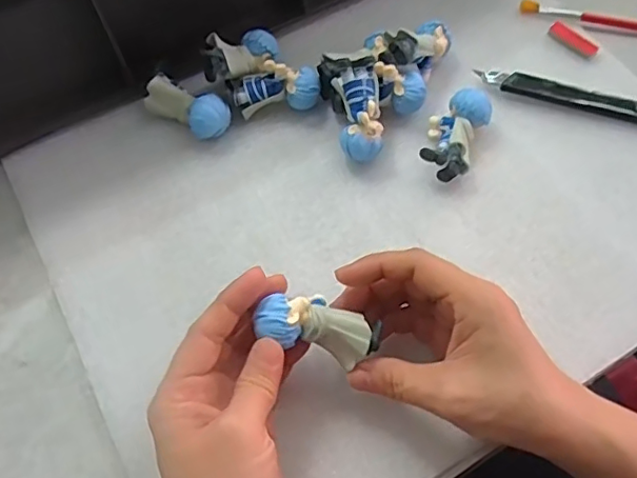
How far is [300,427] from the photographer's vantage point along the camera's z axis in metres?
0.32

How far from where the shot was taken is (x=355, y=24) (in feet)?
1.51

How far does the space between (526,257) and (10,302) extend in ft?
1.02

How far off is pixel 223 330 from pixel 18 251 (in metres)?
0.17

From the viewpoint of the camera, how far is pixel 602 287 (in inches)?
13.52

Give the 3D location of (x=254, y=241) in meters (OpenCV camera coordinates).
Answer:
(-0.039, 0.002, 0.367)

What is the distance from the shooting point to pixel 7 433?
1.067 feet

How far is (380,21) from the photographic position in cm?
45.7

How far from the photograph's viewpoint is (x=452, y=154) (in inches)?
14.63

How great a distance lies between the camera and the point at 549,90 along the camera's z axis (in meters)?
0.40

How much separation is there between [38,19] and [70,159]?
0.295ft

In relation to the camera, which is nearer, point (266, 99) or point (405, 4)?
point (266, 99)

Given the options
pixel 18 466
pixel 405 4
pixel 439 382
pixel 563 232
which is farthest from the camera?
pixel 405 4

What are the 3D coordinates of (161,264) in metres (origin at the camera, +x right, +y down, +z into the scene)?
(-0.095, 0.016, 0.364)

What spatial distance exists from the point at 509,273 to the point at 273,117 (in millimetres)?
189

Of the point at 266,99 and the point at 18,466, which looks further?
the point at 266,99

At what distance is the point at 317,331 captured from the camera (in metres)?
0.29

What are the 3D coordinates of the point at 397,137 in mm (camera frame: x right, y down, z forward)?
(53, -69, 400)

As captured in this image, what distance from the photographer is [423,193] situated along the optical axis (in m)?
0.38

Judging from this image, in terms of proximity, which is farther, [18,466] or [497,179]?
[497,179]

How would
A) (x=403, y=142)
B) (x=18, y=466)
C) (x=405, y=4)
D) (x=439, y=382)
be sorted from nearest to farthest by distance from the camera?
(x=439, y=382) → (x=18, y=466) → (x=403, y=142) → (x=405, y=4)

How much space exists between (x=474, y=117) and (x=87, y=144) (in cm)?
25.8

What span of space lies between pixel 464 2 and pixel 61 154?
0.31m
